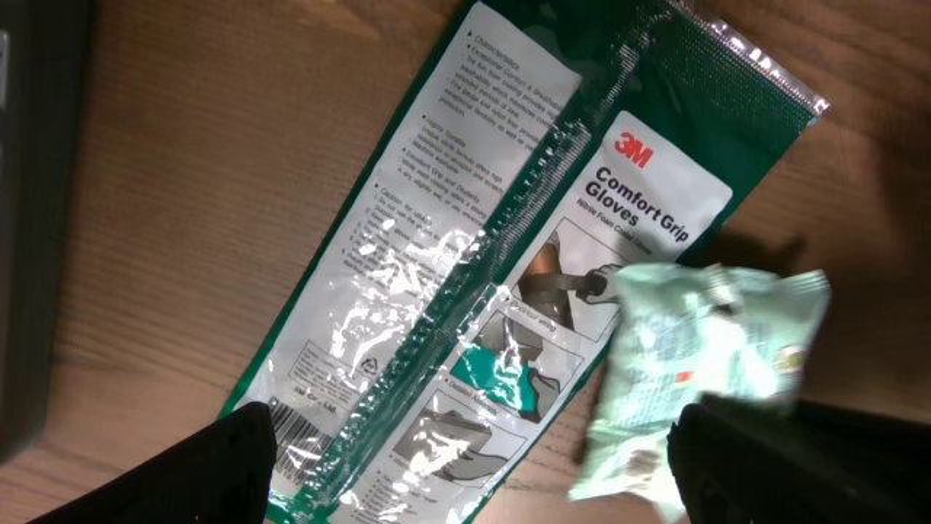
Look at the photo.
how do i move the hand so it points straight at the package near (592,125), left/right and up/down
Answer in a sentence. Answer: Getting the TCP in line with the package near (592,125) takes 50 mm to the right and 38 mm up.
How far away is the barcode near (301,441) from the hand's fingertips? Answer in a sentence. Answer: Distance from the claw tips to the barcode near (301,441) is estimated at 178 mm.
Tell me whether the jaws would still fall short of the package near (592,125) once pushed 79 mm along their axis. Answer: yes
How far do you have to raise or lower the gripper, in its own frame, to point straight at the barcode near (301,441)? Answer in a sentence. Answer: In gripper coordinates, the vertical correction needed to align with the barcode near (301,441) is 116 mm down.
